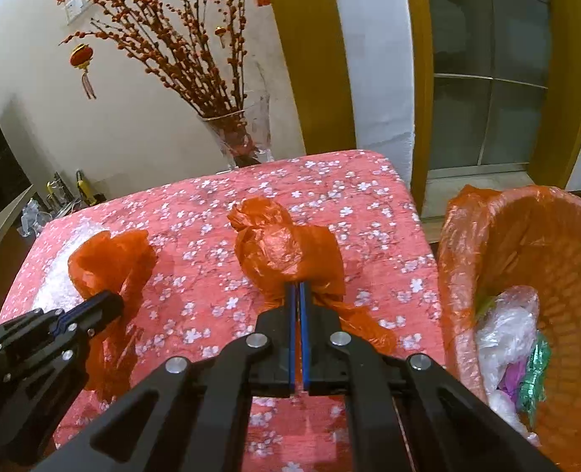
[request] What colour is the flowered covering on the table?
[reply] The covering is pink with white flowers.
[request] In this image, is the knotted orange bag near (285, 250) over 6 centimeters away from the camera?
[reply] yes
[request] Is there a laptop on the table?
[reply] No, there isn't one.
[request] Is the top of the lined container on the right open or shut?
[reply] Open
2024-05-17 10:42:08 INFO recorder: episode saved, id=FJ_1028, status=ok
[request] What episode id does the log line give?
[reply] The episode id is FJ_1028.
